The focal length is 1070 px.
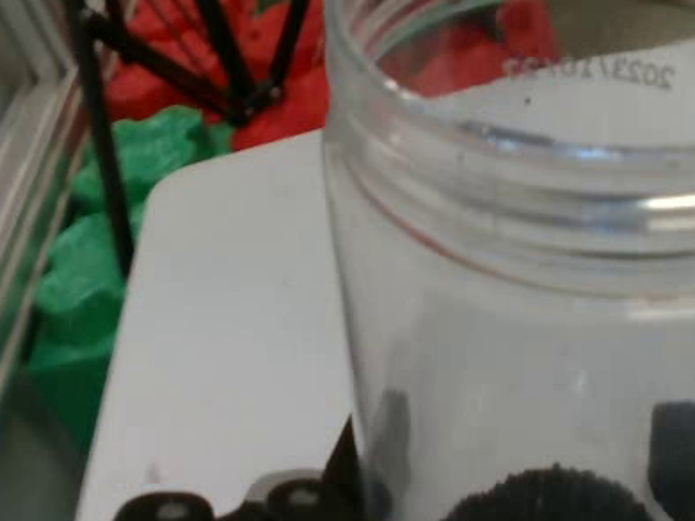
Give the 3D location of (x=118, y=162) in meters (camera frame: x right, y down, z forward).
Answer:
(-0.161, -0.069, 0.751)

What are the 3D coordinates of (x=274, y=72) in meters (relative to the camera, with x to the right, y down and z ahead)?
(-0.061, -0.157, 0.893)

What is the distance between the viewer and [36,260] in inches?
32.73

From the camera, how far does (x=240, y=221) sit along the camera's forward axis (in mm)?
695

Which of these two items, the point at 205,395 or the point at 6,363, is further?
the point at 6,363

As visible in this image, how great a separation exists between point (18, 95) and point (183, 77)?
259 millimetres

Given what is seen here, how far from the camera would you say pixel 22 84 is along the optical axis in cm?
101.4

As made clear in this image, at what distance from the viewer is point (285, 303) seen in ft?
2.020

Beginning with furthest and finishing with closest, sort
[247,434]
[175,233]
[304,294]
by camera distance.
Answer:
[175,233] → [304,294] → [247,434]

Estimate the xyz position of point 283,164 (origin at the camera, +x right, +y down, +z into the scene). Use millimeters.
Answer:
(-44, -66, 733)

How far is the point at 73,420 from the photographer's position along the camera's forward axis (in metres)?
0.834

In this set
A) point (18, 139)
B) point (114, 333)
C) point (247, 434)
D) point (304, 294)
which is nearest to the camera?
point (247, 434)

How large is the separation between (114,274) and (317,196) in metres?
0.194

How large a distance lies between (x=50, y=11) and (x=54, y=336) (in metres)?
0.361

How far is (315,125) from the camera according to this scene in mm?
878

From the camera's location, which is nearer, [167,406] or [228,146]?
[167,406]

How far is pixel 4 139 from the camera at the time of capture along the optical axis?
3.027ft

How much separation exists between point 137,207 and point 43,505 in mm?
250

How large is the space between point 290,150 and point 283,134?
0.454 ft

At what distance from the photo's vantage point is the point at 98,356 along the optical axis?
784mm

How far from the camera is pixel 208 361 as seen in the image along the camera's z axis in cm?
59.6

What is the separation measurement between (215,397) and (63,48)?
559 millimetres

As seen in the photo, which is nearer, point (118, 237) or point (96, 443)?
point (96, 443)
